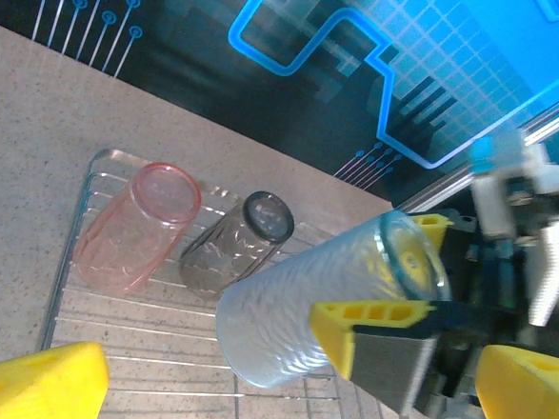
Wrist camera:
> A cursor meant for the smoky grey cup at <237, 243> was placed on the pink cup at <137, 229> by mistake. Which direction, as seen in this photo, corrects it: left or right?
Right.
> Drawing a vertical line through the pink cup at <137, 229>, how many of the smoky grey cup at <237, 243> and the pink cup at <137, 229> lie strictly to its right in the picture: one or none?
One.
